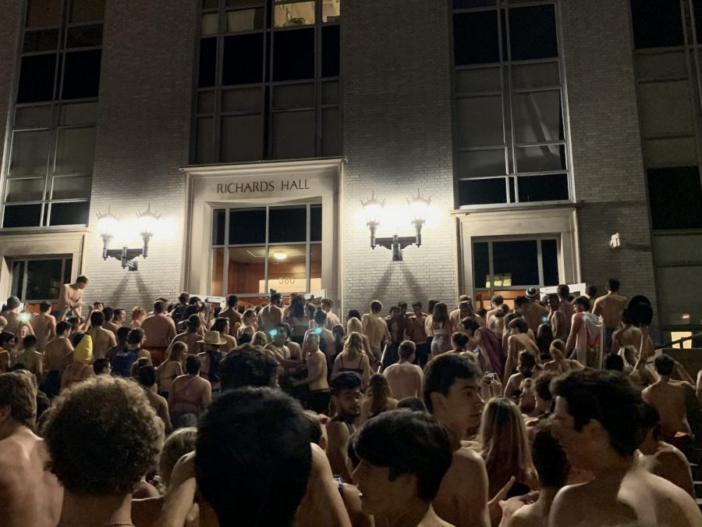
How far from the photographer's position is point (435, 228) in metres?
14.9

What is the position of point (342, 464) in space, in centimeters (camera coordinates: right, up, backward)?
(-6, -142, -434)

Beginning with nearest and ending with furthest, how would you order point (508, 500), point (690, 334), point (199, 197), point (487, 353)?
1. point (508, 500)
2. point (487, 353)
3. point (690, 334)
4. point (199, 197)

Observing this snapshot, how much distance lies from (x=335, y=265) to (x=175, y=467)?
12605 millimetres

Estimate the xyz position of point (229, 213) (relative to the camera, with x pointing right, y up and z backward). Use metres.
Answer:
(-3.24, 1.33, -16.33)

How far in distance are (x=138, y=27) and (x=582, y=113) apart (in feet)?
40.5

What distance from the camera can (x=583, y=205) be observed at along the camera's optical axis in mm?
14430

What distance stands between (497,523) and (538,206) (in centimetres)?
1216

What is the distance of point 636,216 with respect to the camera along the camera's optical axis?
14.2 metres

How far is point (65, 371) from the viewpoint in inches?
335

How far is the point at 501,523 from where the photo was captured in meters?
2.96

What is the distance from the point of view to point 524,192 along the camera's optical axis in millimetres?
15273

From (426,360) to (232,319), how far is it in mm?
3582

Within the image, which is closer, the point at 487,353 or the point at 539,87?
the point at 487,353

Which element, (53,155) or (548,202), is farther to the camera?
(53,155)

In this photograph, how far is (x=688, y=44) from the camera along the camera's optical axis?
49.8 feet

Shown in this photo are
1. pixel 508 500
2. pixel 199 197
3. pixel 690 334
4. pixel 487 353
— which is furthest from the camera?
pixel 199 197

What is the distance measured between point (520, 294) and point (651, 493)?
12958mm

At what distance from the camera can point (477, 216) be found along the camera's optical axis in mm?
14930

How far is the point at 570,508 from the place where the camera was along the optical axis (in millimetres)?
2223

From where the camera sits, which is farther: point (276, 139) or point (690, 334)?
point (276, 139)

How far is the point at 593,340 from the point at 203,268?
9.88m

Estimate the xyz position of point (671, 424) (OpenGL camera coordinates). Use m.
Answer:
(3.57, -1.79, -6.80)
